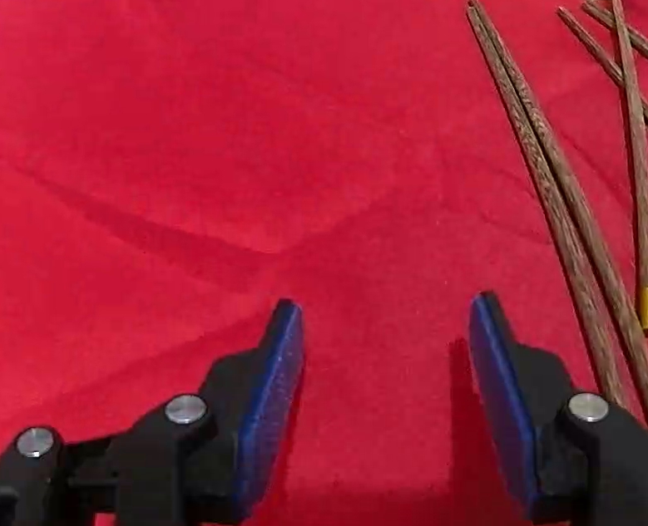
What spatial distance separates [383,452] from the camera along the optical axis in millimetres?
130

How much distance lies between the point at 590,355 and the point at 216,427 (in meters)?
0.114

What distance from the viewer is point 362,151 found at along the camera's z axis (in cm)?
19.1

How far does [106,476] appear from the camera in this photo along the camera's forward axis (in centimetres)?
7.4

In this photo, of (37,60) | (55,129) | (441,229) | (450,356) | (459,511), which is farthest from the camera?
(37,60)

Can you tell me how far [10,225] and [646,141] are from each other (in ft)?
0.860

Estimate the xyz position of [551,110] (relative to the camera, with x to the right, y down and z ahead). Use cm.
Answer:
(10.0, -6.6, 20.2)

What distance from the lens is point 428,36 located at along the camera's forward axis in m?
0.235

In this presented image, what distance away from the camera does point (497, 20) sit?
0.245 metres

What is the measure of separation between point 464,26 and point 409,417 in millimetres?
203

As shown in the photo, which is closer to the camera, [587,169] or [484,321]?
[484,321]

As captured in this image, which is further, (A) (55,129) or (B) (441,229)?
(A) (55,129)

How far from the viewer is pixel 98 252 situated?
0.550ft

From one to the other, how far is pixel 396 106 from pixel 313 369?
11.7 cm

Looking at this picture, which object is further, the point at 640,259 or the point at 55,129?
the point at 55,129

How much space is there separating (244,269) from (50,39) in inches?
8.04

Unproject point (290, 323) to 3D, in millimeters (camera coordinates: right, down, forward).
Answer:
(-8, 14, 117)

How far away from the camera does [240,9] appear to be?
253mm

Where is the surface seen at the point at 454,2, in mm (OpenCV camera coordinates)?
(72, -146, 255)

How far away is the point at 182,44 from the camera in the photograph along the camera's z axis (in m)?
0.236

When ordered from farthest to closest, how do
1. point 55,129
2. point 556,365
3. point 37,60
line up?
1. point 37,60
2. point 55,129
3. point 556,365

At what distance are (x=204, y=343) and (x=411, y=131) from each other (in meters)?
0.114

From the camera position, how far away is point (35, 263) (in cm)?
16.5
